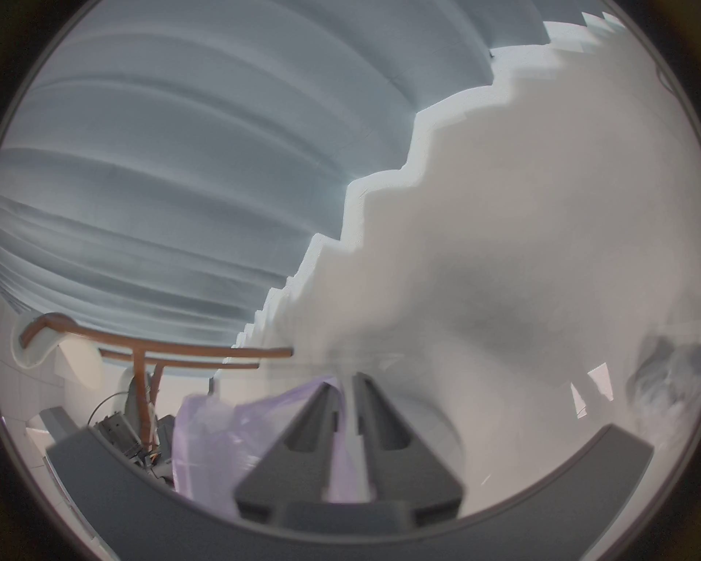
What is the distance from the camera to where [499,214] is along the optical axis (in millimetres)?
183

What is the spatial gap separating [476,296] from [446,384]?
0.363 feet

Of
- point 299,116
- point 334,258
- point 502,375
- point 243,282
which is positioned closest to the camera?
point 502,375

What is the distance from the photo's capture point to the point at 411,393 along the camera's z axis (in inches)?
8.71

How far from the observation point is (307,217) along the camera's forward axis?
0.328 metres

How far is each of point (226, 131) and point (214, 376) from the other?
309.3 cm

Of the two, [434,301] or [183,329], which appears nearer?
[434,301]

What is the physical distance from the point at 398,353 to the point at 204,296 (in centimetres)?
60.4

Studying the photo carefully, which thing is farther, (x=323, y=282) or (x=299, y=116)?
(x=323, y=282)

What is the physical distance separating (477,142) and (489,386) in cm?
33.1

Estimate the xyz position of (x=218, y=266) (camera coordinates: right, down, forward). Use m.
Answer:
(-0.324, -0.035, 0.407)

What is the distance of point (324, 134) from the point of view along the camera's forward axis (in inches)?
10.19

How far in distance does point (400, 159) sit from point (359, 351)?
337mm

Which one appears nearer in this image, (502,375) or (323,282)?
(502,375)

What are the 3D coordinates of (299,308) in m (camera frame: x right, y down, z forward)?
(-0.138, 0.075, 0.513)

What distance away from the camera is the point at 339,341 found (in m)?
0.357

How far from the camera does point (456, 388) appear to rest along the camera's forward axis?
182mm

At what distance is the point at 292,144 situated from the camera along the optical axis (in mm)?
300

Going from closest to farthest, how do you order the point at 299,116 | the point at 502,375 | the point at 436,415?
the point at 502,375 → the point at 436,415 → the point at 299,116

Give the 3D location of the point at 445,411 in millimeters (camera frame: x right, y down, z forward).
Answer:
(114, 156, 181)

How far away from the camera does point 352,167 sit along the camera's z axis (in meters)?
0.345

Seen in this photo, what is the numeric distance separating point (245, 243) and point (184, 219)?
149mm

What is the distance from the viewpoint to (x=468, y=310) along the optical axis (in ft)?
0.642
